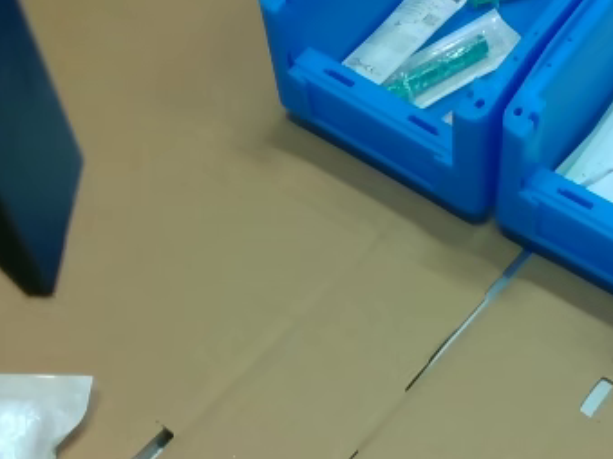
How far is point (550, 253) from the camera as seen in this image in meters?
0.640

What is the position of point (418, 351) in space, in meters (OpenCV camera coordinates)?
(0.060, 0.066, 0.595)

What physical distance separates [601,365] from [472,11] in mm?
267

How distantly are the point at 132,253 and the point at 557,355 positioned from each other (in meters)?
0.242

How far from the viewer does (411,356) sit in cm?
59.3

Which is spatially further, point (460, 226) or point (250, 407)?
point (460, 226)

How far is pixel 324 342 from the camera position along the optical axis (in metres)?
0.599

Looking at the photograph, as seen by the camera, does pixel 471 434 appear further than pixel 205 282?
No

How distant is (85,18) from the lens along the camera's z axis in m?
0.772

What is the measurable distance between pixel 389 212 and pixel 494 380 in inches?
5.14

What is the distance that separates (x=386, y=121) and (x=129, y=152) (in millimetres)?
162

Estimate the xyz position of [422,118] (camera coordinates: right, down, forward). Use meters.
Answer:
(0.065, -0.063, 0.627)

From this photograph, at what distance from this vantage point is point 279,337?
0.601m

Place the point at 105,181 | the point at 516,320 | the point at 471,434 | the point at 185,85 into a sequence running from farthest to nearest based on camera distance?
the point at 185,85, the point at 105,181, the point at 516,320, the point at 471,434

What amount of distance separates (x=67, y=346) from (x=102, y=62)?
8.80 inches

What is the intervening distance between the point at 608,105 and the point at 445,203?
122mm

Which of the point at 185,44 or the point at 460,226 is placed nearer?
the point at 460,226

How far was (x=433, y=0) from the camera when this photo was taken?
0.729 meters

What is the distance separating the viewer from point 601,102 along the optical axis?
26.37 inches

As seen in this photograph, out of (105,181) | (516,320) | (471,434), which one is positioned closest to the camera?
(471,434)

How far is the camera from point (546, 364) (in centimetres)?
58.9

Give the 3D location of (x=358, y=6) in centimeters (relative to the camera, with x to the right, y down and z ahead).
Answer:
(3.3, -13.8, 69.9)

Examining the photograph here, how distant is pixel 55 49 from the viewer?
750 mm
